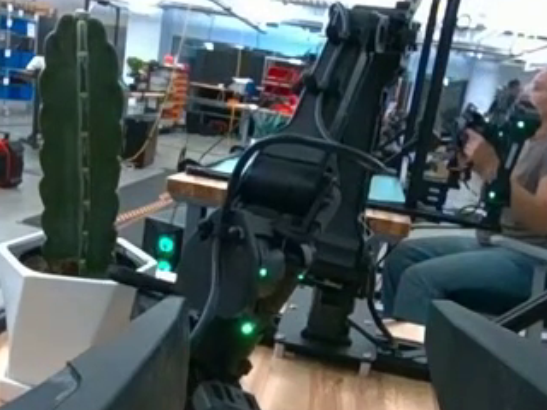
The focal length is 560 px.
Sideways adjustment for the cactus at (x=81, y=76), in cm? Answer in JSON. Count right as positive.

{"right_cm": -17.2}

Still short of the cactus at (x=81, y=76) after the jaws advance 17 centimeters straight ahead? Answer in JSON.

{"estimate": true}

